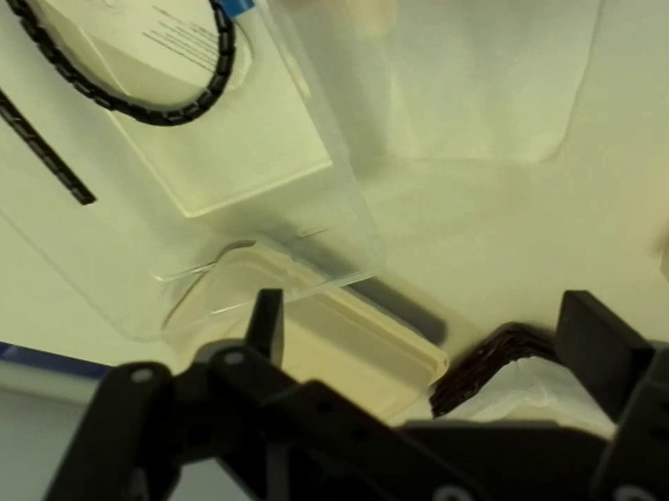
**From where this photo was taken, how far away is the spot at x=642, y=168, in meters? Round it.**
0.38 m

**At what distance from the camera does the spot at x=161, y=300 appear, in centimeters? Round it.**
48 cm

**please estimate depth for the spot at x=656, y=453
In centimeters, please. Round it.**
8 cm

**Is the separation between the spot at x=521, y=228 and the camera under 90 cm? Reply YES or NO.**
YES

